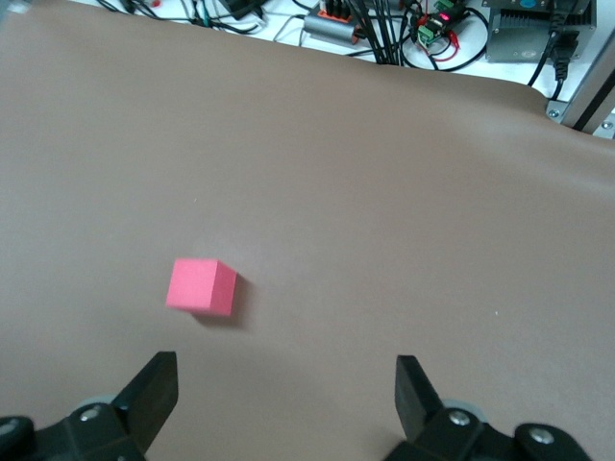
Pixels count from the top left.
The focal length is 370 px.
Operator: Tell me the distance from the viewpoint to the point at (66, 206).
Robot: 61.7 centimeters
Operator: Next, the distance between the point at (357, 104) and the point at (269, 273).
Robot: 28.2 centimeters
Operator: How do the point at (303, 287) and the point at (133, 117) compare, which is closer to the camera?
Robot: The point at (303, 287)
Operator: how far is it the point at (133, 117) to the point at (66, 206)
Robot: 18.9 centimeters
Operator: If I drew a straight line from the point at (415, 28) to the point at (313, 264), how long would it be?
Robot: 39.7 centimeters
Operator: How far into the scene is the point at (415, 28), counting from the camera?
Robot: 56.6 centimeters
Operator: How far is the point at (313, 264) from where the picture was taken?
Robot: 48.1 centimeters
